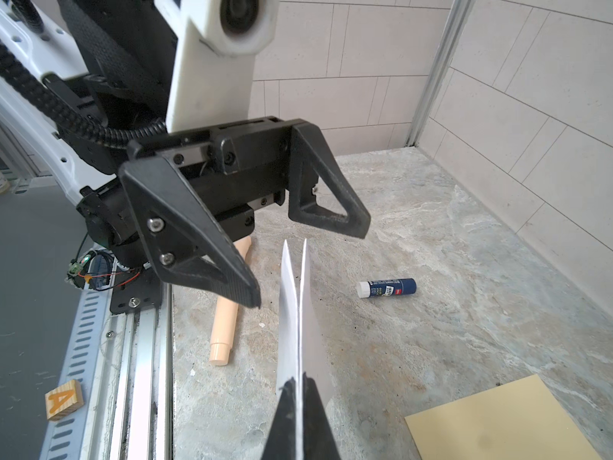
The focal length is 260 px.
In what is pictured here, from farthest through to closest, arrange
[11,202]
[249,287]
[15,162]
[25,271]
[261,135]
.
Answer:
[15,162]
[11,202]
[25,271]
[261,135]
[249,287]

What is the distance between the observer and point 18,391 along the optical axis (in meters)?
0.296

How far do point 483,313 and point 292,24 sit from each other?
0.660 m

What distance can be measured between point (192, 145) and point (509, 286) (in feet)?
1.888

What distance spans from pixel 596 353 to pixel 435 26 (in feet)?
2.377

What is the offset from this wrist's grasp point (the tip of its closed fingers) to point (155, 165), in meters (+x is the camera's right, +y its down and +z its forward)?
(-0.063, -0.083, 0.023)

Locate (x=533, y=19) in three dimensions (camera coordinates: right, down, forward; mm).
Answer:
(445, -385, 553)

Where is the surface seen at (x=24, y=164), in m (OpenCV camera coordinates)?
(-0.619, -0.136, 0.557)

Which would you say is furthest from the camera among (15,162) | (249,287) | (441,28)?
(441,28)

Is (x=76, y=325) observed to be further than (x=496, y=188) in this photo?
No

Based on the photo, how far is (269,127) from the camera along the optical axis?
0.518 ft

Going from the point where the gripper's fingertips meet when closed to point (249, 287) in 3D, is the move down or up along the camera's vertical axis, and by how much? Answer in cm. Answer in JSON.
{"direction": "up", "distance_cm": 3.5}

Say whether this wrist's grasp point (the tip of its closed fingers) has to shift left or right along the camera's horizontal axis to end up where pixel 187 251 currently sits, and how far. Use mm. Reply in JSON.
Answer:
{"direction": "left", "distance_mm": 63}

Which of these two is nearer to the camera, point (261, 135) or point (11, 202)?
point (261, 135)

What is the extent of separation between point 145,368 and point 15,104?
12.34 inches

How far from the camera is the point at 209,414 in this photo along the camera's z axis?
30.4 centimetres

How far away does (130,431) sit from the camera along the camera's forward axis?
284 millimetres

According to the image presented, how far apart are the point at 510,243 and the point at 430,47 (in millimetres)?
509

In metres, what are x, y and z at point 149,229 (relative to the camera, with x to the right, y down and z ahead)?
(-0.078, 0.000, 0.127)

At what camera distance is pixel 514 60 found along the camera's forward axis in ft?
1.931

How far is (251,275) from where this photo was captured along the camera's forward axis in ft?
0.340

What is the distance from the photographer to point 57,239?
459mm

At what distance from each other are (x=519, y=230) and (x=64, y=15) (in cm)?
78.5

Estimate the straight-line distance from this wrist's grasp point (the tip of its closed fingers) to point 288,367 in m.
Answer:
0.009

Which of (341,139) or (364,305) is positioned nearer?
(364,305)

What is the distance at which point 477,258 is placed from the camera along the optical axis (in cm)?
52.6

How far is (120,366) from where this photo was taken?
0.330 m
